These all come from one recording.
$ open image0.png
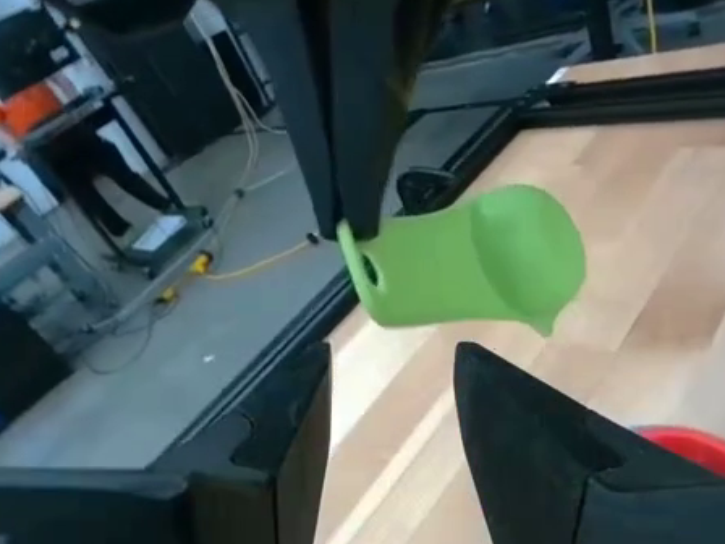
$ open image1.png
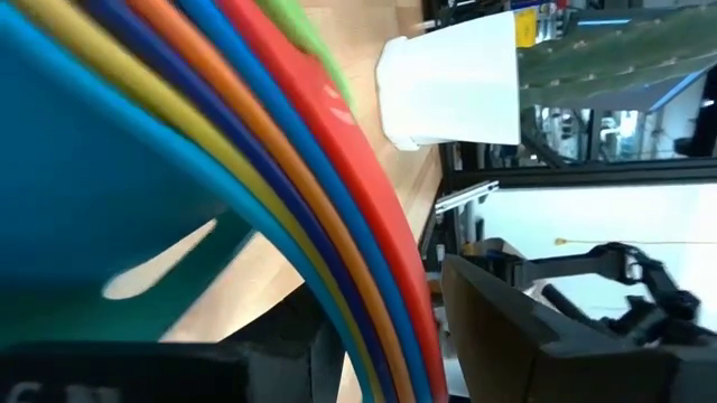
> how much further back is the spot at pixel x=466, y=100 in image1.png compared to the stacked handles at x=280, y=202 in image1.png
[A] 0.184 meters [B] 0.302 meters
B
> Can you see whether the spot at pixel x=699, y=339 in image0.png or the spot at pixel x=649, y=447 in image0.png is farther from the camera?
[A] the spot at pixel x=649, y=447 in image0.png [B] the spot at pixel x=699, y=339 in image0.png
B
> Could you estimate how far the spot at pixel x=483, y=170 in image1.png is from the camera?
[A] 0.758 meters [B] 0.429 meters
A
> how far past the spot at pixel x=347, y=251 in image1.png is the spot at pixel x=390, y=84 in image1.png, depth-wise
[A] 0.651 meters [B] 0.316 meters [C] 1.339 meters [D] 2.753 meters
B
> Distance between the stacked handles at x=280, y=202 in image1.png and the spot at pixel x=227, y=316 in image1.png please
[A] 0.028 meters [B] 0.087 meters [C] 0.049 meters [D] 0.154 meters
D
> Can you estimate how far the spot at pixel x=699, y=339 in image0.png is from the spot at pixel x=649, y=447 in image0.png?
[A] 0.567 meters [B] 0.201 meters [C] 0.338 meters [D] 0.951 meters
C
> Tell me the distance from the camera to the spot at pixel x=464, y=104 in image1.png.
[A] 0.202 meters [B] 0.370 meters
B
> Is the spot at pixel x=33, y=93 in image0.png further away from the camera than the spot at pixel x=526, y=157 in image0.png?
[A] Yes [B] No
A
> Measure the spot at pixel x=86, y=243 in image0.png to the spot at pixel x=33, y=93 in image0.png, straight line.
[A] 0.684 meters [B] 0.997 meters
B
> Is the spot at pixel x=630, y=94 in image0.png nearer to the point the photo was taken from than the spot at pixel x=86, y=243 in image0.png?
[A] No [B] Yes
B
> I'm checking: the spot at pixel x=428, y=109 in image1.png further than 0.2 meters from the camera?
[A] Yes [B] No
A
